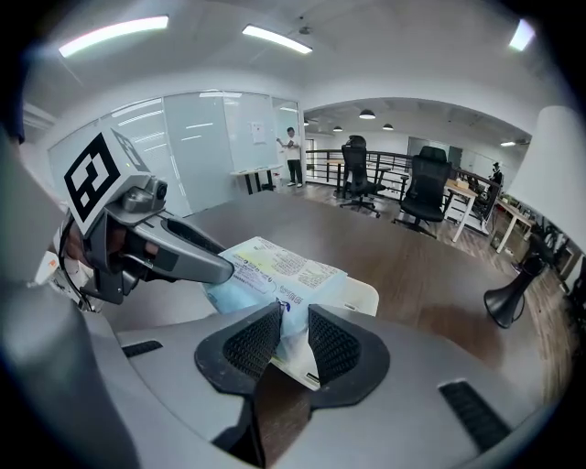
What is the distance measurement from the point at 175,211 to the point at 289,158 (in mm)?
2955

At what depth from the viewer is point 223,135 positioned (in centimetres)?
208.5

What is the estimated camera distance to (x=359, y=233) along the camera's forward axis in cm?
36.1

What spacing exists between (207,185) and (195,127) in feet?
3.49

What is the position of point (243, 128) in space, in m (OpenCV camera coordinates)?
(-1.029, -2.179, 2.270)

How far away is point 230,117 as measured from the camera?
2002mm

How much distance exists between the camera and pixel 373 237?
33.7 cm

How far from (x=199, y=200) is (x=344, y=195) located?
2.83m

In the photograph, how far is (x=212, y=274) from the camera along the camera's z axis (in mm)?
124

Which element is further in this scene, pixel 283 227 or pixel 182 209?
pixel 182 209

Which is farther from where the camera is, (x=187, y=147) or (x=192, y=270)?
(x=187, y=147)

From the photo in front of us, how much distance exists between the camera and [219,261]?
5.11 inches

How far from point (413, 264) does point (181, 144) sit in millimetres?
3015

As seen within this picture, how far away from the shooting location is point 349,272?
0.25 metres

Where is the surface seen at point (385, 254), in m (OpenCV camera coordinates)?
(0.209, 0.039, 0.281)

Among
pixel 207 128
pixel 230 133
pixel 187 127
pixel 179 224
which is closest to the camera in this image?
pixel 179 224

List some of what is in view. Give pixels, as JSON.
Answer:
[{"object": "packet", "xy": [274, 270]}]

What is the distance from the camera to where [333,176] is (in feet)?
12.62
